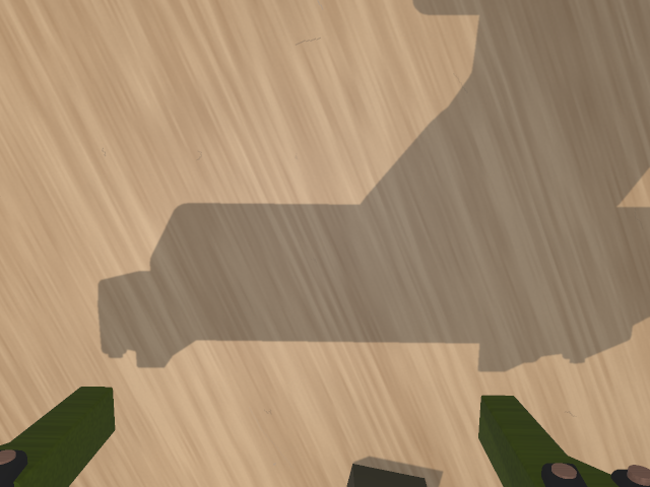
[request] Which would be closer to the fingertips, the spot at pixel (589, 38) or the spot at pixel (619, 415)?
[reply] The spot at pixel (619, 415) is closer.
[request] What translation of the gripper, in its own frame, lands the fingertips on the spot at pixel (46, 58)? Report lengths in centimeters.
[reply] It's 7.7 centimeters to the left, 10.0 centimeters up and 2.8 centimeters forward.
